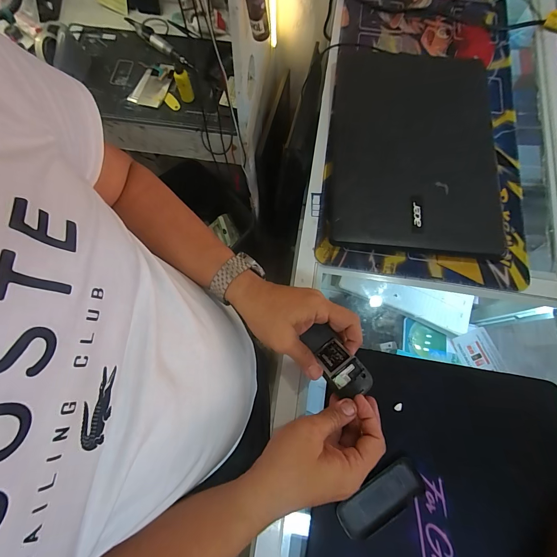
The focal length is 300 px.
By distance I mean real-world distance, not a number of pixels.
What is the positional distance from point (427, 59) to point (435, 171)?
0.703 ft

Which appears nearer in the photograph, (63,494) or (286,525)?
(63,494)

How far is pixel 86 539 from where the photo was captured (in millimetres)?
210

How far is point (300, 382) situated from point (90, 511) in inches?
9.51

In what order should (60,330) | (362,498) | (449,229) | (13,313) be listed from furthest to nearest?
1. (449,229)
2. (362,498)
3. (60,330)
4. (13,313)

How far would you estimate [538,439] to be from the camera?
0.364 metres

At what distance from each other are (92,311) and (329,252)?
30.9 centimetres

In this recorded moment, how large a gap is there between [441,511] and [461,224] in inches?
14.05

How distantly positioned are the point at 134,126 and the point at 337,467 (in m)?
0.933

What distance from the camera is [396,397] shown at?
38.1 cm

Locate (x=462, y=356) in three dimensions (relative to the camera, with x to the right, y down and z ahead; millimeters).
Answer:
(242, 103, 398)

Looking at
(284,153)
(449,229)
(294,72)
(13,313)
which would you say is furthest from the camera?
(294,72)

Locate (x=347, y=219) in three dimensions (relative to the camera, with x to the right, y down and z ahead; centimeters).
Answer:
(9.7, -8.3, 42.6)

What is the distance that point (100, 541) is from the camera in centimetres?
22.6

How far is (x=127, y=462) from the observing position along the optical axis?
0.757ft

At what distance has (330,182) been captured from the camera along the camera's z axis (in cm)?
46.3

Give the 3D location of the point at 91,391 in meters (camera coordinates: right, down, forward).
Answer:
(-0.125, 0.075, 0.201)

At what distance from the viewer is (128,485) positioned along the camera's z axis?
23.3cm

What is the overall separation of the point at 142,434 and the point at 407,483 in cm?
30.7

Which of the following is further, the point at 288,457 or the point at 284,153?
the point at 284,153

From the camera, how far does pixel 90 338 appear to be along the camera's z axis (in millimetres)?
198

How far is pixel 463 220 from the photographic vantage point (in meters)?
0.422

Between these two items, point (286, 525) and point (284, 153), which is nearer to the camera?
point (286, 525)
